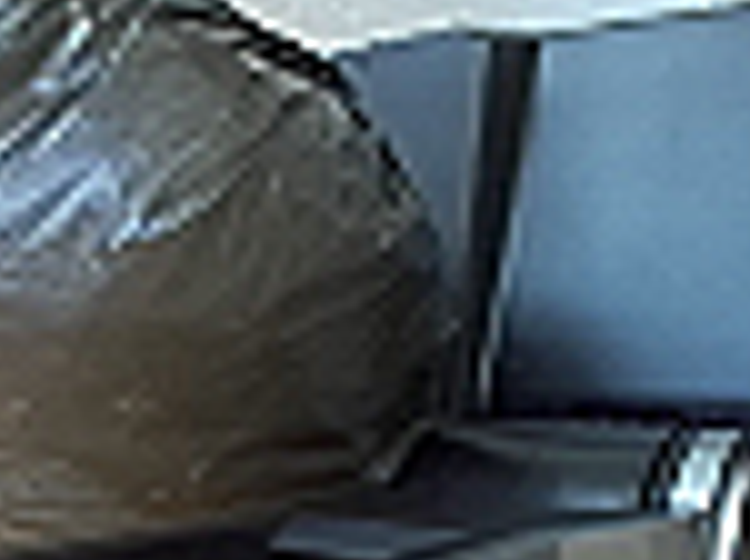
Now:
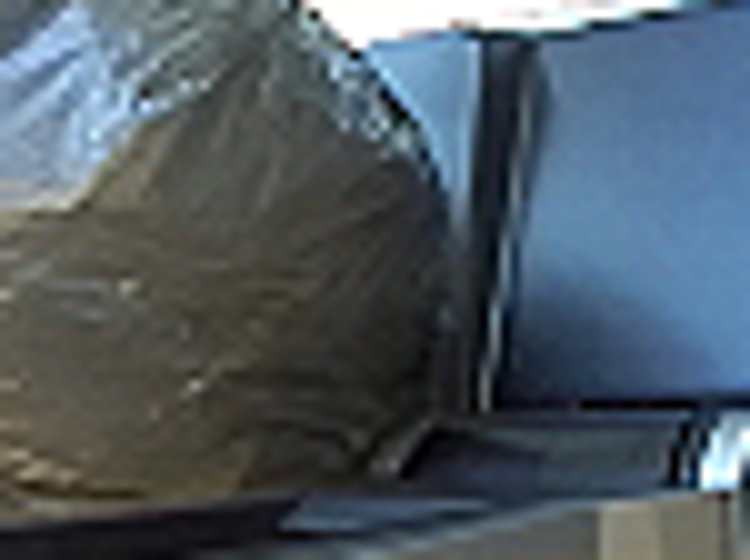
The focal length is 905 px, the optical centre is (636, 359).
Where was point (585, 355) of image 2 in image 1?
[580, 358]
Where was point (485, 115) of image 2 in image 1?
[490, 115]
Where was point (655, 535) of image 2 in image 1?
out of view
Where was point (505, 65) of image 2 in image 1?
[511, 64]
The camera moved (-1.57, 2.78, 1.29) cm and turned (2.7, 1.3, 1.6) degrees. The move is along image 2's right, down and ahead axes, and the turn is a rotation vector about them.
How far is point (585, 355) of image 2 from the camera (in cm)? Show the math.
Match in image 1: (580, 358)
Lens distortion: small
With the camera's turn undone = (580, 358) rotated by (-2.7, -1.3, -1.6) degrees = (560, 403)
Parallax in y = 403 - 355 = 48 px
Pixels from centre = 403 - 359 = 44 px
Depth = (focal length * move down - pixels from centre * move ahead) / parallax = (905 * 2.78 - 44 * 1.29) / 48 = (2515.9 - 56.76) / 48 = 2459.14 / 48 = 51.2 cm
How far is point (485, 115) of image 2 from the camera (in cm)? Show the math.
Match in image 1: (490, 115)
Lens distortion: small
With the camera's turn undone = (490, 115) rotated by (-2.7, -1.3, -1.6) degrees = (465, 164)
Parallax in y = 164 - 115 = 49 px
Pixels from centre = 164 - 359 = -195 px
Depth = (focal length * move down - pixels from centre * move ahead) / parallax = (905 * 2.78 - (-195) * 1.29) / 49 = (2515.9 - (-251.55)) / 49 = 2767.45 / 49 = 56.5 cm
